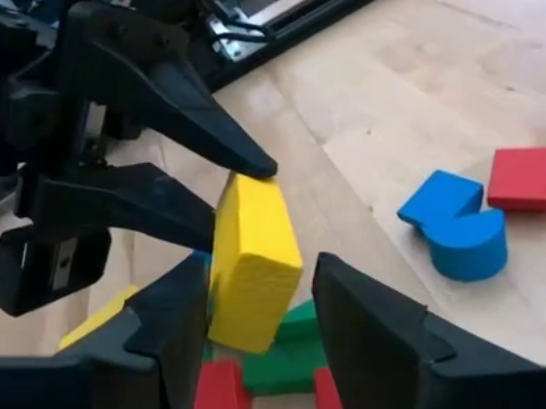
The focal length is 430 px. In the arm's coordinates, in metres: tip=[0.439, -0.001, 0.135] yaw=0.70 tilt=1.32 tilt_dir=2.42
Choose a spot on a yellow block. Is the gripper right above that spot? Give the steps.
Yellow block: pixel (256, 260)
Spot straight below the gripper: (268, 268)
Offset right in the picture ≈ 0.002 m
Offset up in the picture ≈ -0.010 m
Picture right, in the arm's axes = (cos(yaw), sin(yaw)) = (cos(0.70), sin(0.70)) = (0.765, 0.644)
Picture up, in the arm's axes = (-sin(yaw), cos(yaw)) = (-0.644, 0.765)
Move = offset right · picture right + offset up · picture up = 0.002 · (0.765, 0.644) + (-0.010) · (-0.644, 0.765) = (0.008, -0.006) m
Goal = tip + move = (0.439, -0.001) + (0.008, -0.006) = (0.447, -0.007) m
Distance to move = √(0.008² + (-0.006)²) = 0.010 m
Lined up (within 0.02 m)? 0.010 < 0.02, so yes
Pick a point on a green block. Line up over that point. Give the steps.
Green block: pixel (277, 371)
Spot straight below the gripper: (268, 268)
Offset right in the picture ≈ -0.051 m, after correcting for the viewing angle (in raw pixels, the point is right of the landing spot)
Offset up in the picture ≈ 0.048 m, after correcting for the viewing angle (in raw pixels, the point is below the landing spot)
Picture right, in the arm's axes = (cos(yaw), sin(yaw)) = (cos(0.70), sin(0.70)) = (0.765, 0.644)
Picture up, in the arm's axes = (-sin(yaw), cos(yaw)) = (-0.644, 0.765)
Move = offset right · picture right + offset up · picture up = -0.051 · (0.765, 0.644) + 0.048 · (-0.644, 0.765) = (-0.070, 0.004) m
Goal = tip + move = (0.439, -0.001) + (-0.070, 0.004) = (0.369, 0.003) m
Distance to move = √((-0.070)² + 0.004²) = 0.070 m
Already lined up (within 0.02 m)? 0.070 ≥ 0.02, so no
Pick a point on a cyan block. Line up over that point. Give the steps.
Cyan block: pixel (444, 199)
Spot straight below the gripper: (268, 268)
Offset right in the picture ≈ 0.063 m
Offset up in the picture ≈ 0.115 m
Picture right, in the arm's axes = (cos(yaw), sin(yaw)) = (cos(0.70), sin(0.70)) = (0.765, 0.644)
Picture up, in the arm's axes = (-sin(yaw), cos(yaw)) = (-0.644, 0.765)
Move = offset right · picture right + offset up · picture up = 0.063 · (0.765, 0.644) + 0.115 · (-0.644, 0.765) = (-0.026, 0.129) m
Goal = tip + move = (0.439, -0.001) + (-0.026, 0.129) = (0.413, 0.128) m
Distance to move = √((-0.026)² + 0.129²) = 0.132 m
Already lined up (within 0.02 m)? 0.132 ≥ 0.02, so no
